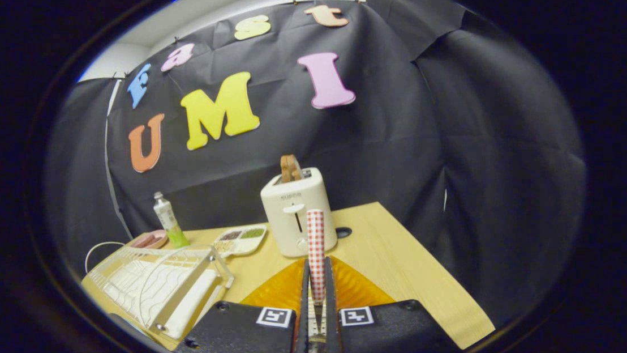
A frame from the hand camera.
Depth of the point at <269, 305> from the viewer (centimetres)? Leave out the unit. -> 6.9
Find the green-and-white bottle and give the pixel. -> <169, 220>
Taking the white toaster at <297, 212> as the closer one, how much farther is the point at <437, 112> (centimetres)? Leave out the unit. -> 27.3
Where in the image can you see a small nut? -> can't see any small nut
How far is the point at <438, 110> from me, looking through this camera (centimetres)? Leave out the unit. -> 55.7
